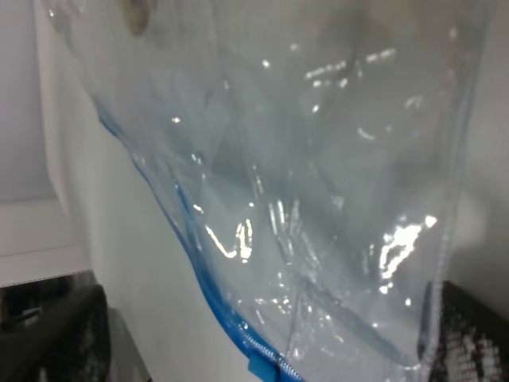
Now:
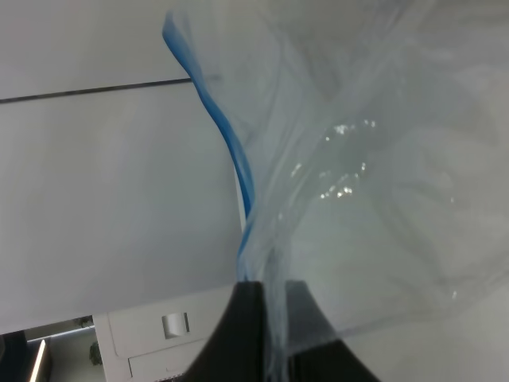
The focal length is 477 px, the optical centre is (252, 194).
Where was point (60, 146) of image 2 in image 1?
out of view
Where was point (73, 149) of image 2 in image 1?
out of view
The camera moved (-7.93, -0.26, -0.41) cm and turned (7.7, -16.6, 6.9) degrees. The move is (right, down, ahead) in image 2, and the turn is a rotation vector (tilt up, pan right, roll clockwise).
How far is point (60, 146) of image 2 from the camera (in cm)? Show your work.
Same point in image 1: out of view, so can't triangulate
Depth ≈ 46.0 cm
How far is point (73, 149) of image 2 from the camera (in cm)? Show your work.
Same point in image 1: out of view, so can't triangulate
Depth ≈ 46.2 cm
